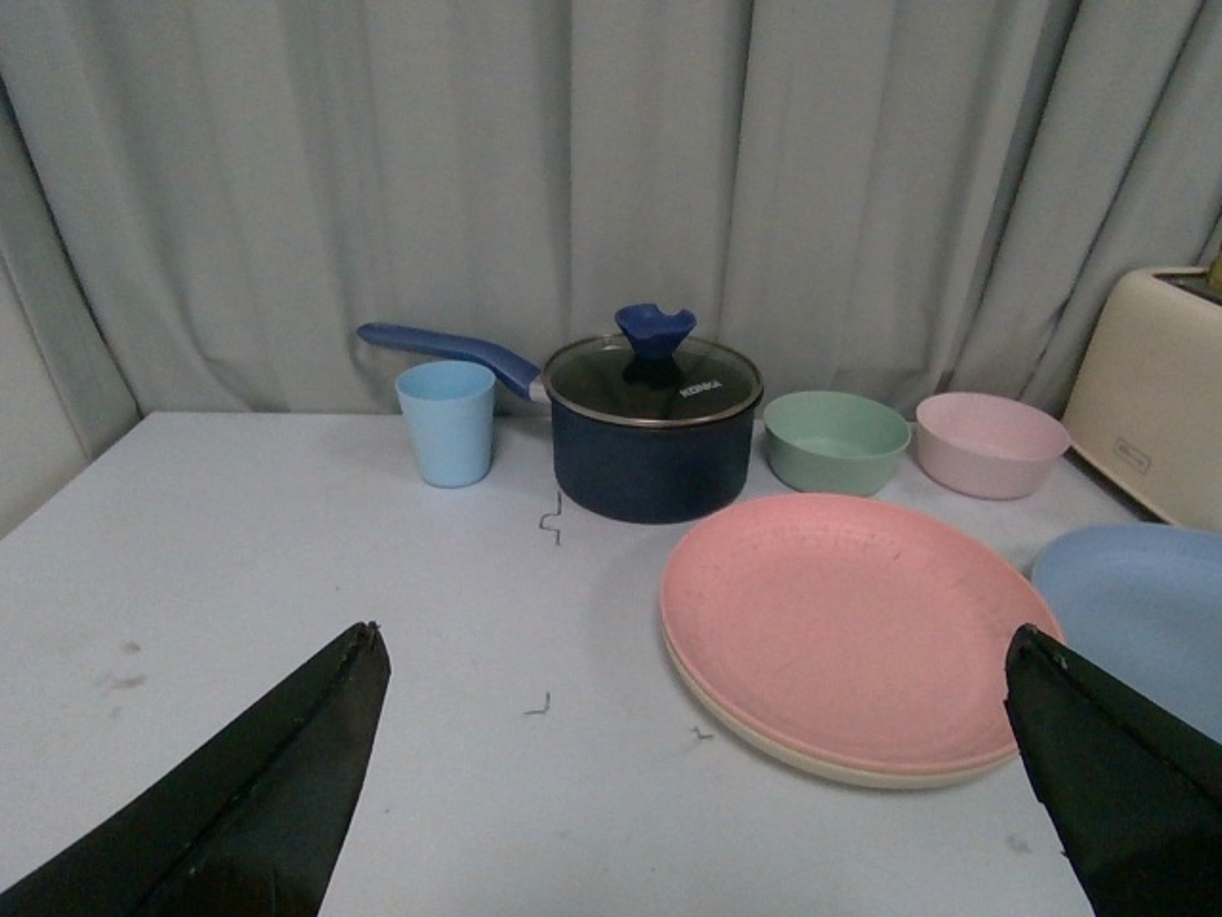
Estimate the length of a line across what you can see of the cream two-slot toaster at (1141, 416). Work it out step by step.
True size ~ 18.6 cm
Opposite edges: (1141, 272), (1141, 503)
Apparent size = 503 - 272 = 231 px
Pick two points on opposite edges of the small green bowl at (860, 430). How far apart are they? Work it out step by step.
True size ~ 10.9 cm
Opposite edges: (766, 436), (905, 448)
Apparent size = sqrt((905 - 766)**2 + (448 - 436)**2) = 140 px
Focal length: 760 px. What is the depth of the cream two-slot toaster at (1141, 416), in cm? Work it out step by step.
Distance = focal length * true size / apparent size = 760 * 18.6 / 231 = 61.2 cm
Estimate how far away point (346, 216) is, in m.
0.604
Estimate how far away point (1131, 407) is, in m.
0.601
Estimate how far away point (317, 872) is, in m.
0.084
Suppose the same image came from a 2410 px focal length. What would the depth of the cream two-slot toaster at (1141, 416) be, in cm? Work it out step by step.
Distance = focal length * true size / apparent size = 2410 * 18.6 / 231 = 194.1 cm
